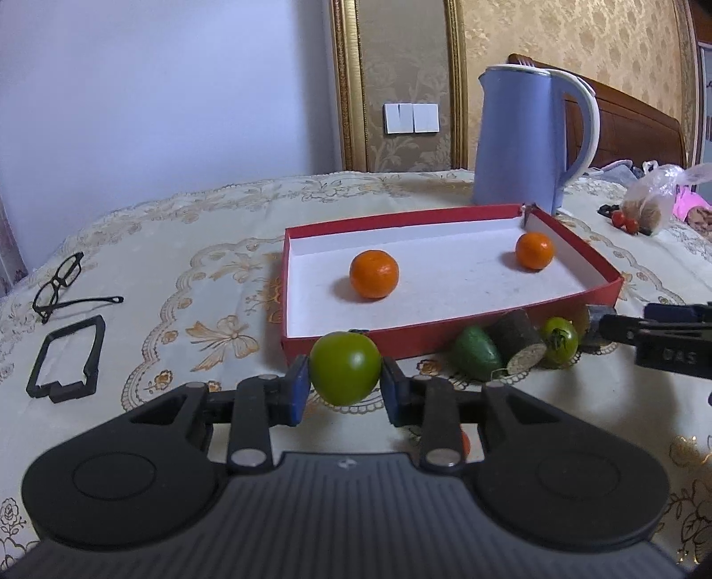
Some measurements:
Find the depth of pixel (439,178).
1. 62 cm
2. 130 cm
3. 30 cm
1. 62 cm
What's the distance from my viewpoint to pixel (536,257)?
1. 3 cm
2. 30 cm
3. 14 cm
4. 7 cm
2. 30 cm
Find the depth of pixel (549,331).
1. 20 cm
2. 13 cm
1. 20 cm
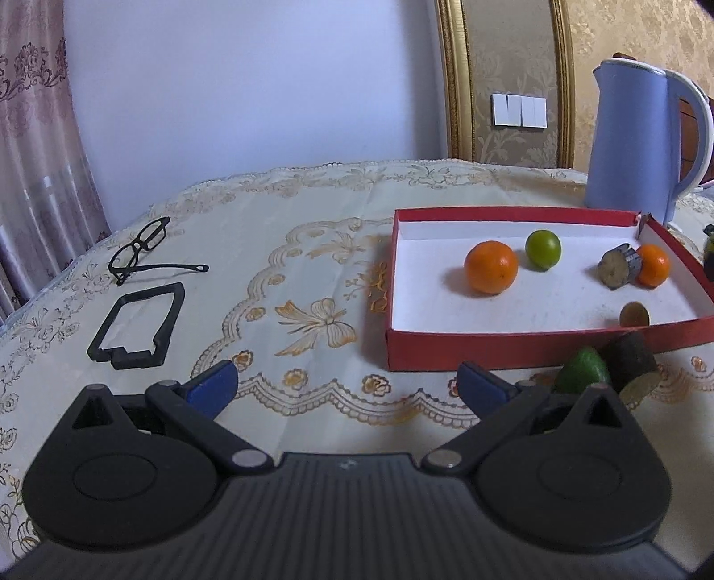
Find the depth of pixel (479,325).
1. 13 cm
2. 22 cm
2. 22 cm
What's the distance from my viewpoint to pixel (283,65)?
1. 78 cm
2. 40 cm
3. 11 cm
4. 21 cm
1. 78 cm
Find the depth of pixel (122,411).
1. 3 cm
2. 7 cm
2. 7 cm
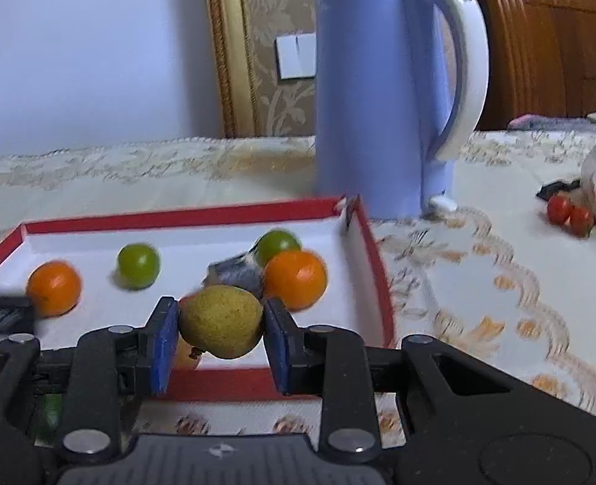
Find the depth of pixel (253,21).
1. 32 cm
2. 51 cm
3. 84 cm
3. 84 cm
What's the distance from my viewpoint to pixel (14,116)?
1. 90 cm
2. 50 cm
1. 90 cm
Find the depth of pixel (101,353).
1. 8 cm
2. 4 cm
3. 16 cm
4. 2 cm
1. 8 cm
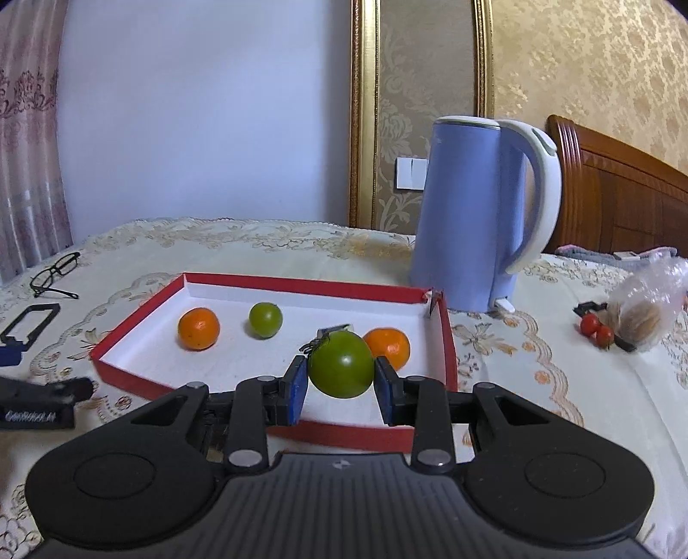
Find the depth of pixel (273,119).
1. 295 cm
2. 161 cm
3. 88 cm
3. 88 cm
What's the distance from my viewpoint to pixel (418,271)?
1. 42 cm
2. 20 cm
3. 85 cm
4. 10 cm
1. 42 cm
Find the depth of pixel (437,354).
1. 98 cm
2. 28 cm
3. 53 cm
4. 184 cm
2. 28 cm
